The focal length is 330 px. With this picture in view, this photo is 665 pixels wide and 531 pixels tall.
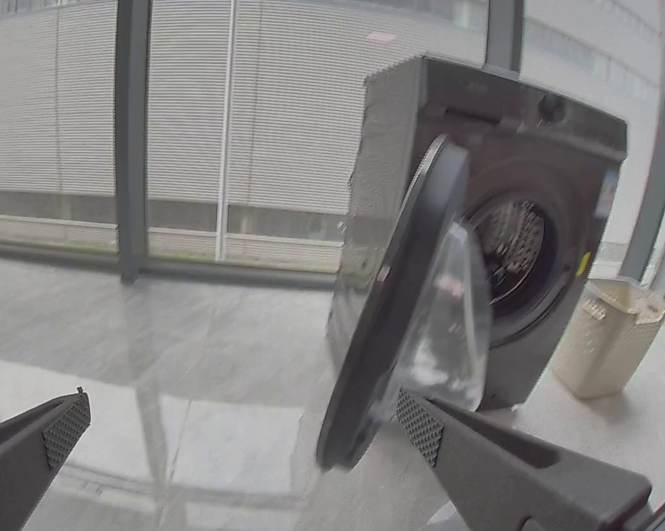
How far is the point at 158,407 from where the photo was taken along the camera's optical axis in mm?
727

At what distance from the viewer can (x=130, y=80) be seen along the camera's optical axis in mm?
893

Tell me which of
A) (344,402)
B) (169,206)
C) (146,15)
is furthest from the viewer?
(169,206)

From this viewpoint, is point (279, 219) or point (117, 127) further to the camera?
point (279, 219)

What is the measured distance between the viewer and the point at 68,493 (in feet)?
1.478

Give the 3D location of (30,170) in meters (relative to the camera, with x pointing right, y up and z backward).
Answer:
(-1.331, 0.411, -1.020)

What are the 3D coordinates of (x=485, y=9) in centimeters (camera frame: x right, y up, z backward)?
(73.6, 105.5, -117.0)

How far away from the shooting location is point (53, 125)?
0.972m

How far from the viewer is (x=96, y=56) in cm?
90.1

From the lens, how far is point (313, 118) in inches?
48.42

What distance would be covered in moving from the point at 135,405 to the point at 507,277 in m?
1.044

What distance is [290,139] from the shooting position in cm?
124.7

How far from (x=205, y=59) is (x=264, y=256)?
0.867 m

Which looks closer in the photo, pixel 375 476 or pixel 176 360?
pixel 375 476

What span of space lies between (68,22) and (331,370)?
1653mm

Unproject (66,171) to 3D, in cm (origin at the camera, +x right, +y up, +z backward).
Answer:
(-112.6, 39.9, -107.0)

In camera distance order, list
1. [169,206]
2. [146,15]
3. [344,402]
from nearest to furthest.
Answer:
[344,402] → [146,15] → [169,206]

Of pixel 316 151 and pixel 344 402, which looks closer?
pixel 344 402

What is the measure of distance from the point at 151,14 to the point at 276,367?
4.509ft

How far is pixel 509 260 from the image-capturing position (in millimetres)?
929

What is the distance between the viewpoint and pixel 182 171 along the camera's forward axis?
47.55 inches

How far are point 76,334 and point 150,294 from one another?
35.0 cm

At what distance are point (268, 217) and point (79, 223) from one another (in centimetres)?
88.1
